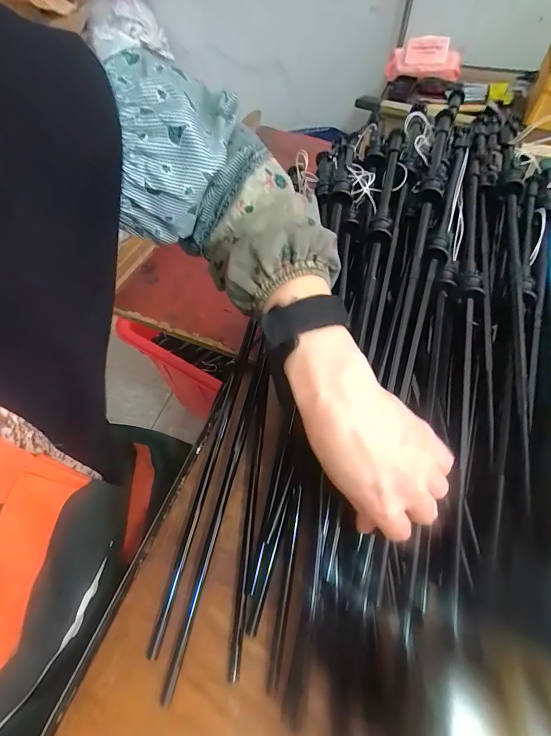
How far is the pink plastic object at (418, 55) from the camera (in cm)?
89.8
